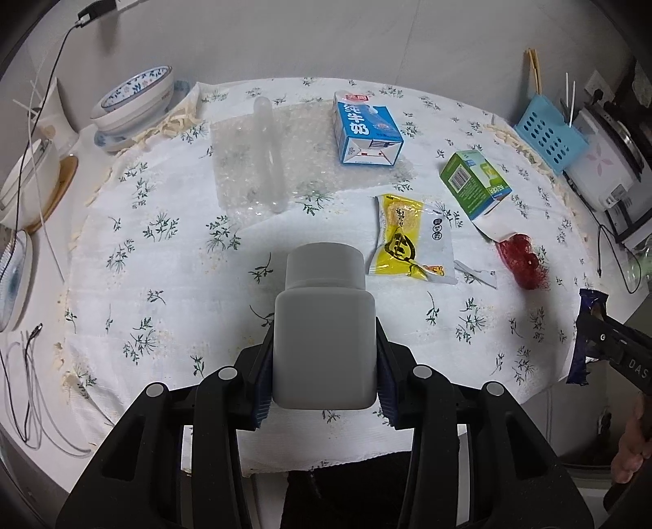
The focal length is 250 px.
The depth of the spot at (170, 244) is 22.1 cm.
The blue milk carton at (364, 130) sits 23.8 cm from the camera.
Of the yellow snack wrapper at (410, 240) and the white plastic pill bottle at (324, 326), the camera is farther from the yellow snack wrapper.
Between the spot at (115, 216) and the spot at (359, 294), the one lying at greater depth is the spot at (115, 216).
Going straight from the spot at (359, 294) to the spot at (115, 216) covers 31.1 cm.
